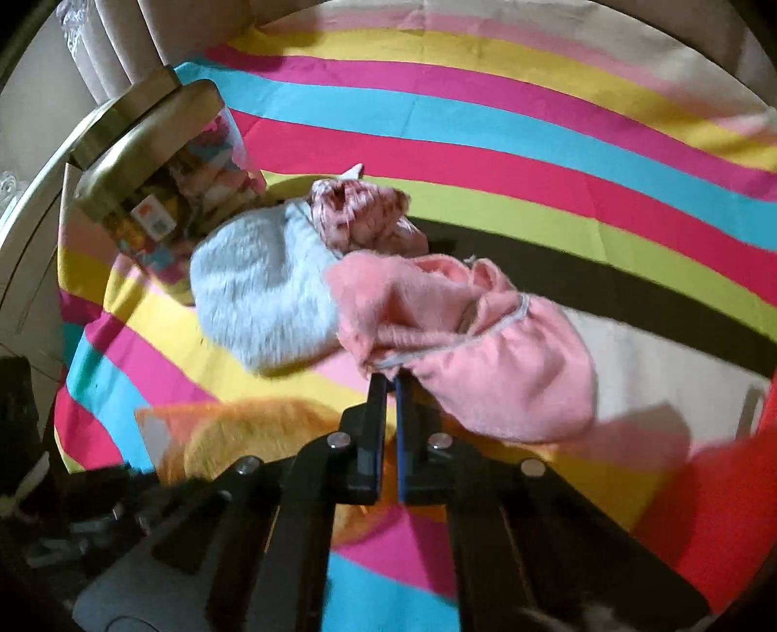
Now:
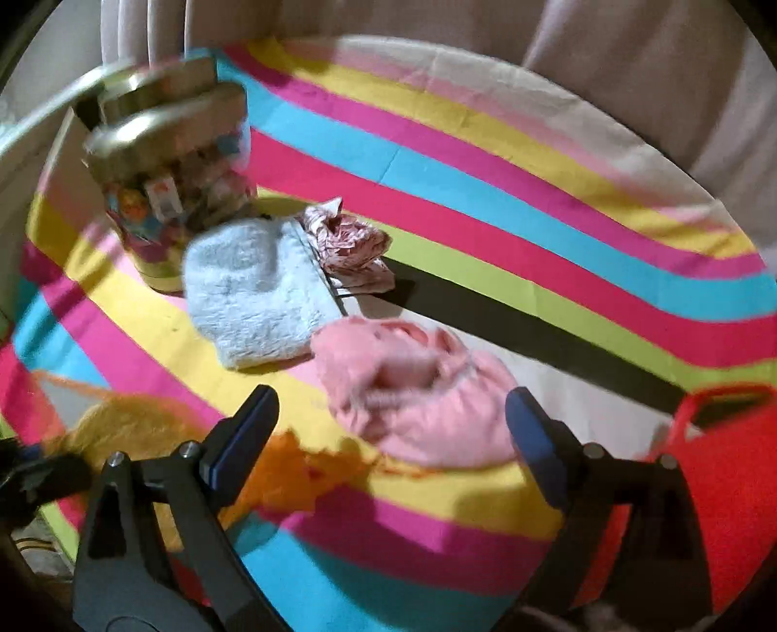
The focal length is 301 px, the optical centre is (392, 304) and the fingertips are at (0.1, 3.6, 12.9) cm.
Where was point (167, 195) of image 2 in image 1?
[153, 214]
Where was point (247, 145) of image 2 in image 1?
[238, 138]
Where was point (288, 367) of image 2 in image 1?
[314, 367]
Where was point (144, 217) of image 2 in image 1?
[142, 240]
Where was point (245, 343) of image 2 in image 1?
[259, 348]
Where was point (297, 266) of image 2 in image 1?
[308, 251]
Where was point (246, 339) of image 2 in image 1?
[259, 344]
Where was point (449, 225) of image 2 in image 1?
[490, 169]
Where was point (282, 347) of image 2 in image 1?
[301, 346]
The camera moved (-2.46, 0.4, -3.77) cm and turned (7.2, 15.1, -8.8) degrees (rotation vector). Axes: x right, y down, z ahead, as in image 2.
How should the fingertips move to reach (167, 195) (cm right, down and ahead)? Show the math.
In image 1: (153, 214)
Lens distortion: too large to triangulate
Depth by eye ≈ 13.5 cm
Right of the camera ≈ -13.6 cm
Down from the camera ≈ -6.6 cm
From the fingertips = (right, down, depth) − fingertips = (-13.6, -6.6, 13.5) − (0.1, 3.6, 12.9) = (-13.7, -10.2, 0.6) cm
Would the fingertips close on that exact spot? no
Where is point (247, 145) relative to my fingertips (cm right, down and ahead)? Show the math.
In image 1: (238, 138)
Lens distortion: large, but it has little effect on this depth
With the camera's turn undone = (238, 138) rotated by (-7.2, -15.1, 8.8) degrees = (166, 131)
Shift in x = 166 − 247 = -81 px
Pixels from centre = 166 − 392 = -226 px
Depth = (focal length × move right − pixels from centre × move ahead) / shift = (301 × (-2.46) − (-226) × (-3.77)) / (-81) = (-740.46 − 852.02) / (-81) = -1592.48 / (-81) = 19.7 cm
Right of the camera ≈ -11.7 cm
Down from the camera ≈ -12.9 cm
From the fingertips = (right, down, depth) − fingertips = (-11.7, -12.9, 19.7) − (0.1, 3.6, 12.9) = (-11.8, -16.5, 6.8) cm
Would the fingertips close on that exact spot? no
